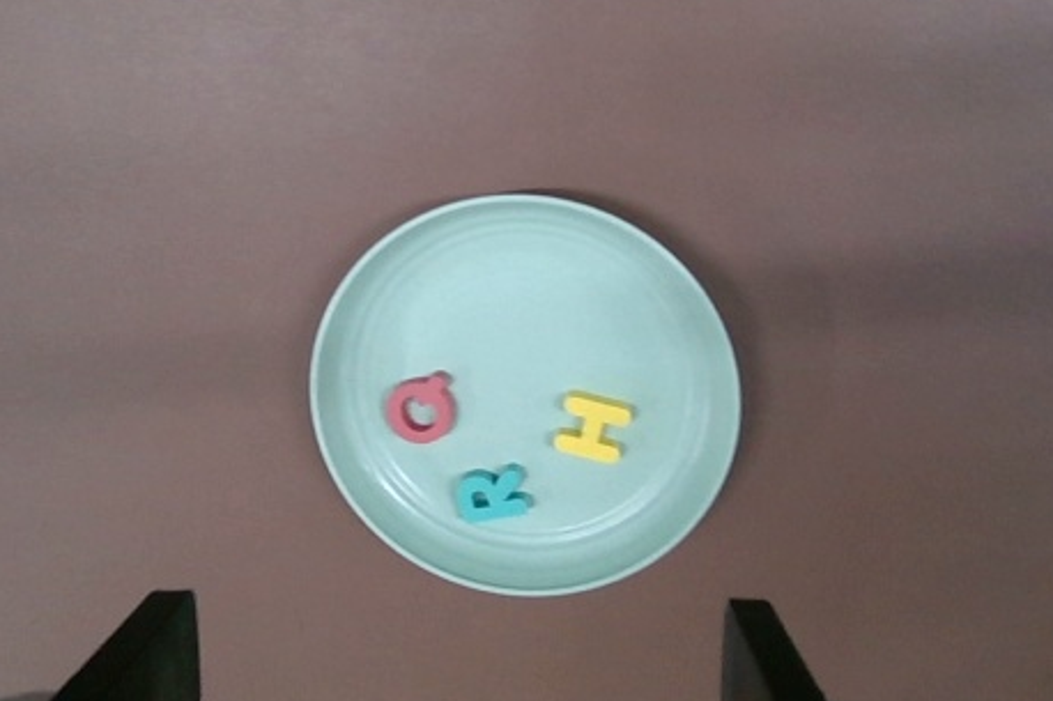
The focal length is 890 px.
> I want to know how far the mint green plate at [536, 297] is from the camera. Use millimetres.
421 millimetres, roughly.
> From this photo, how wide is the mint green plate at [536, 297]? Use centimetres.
Around 19.9 centimetres, I'd say.
